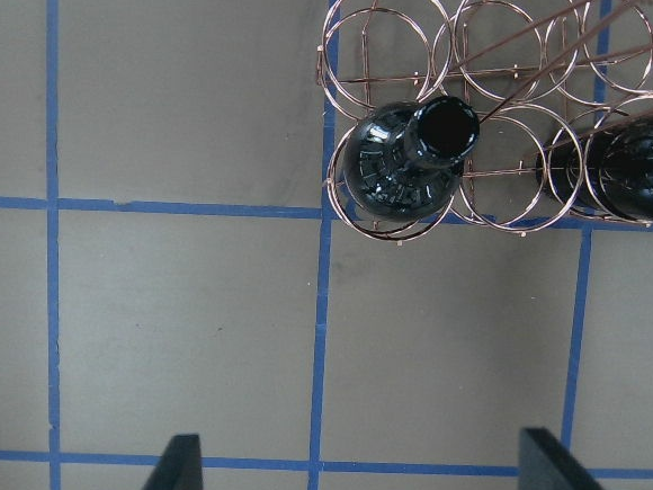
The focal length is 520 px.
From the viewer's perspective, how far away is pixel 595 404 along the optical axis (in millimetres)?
489

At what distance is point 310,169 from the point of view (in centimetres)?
46.1

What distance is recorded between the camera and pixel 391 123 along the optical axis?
285mm

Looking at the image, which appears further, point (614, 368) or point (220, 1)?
point (614, 368)

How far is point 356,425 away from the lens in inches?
19.16

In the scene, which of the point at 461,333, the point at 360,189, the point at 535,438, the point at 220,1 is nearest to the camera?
the point at 535,438

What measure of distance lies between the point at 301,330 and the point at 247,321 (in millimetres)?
50

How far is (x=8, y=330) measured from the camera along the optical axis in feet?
1.541

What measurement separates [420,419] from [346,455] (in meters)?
0.078

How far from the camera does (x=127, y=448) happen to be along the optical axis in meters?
0.484

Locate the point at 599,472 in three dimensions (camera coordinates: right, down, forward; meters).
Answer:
(0.261, 0.218, 0.497)

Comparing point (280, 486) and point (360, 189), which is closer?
point (360, 189)

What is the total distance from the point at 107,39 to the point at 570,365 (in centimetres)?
50.7

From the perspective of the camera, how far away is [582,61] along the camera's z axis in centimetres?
43.4

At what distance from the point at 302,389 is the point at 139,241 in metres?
0.200

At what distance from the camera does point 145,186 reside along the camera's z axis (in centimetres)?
45.9

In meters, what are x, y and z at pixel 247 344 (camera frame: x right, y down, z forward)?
(-0.073, 0.091, 0.476)

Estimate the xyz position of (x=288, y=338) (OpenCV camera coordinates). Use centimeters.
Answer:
(-3.5, 8.6, 47.7)

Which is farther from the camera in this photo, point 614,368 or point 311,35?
point 614,368

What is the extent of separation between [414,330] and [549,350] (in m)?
0.127

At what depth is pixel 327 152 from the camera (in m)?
0.460

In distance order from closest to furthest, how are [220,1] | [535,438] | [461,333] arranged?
[535,438] < [220,1] < [461,333]

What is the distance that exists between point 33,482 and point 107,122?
0.345 meters
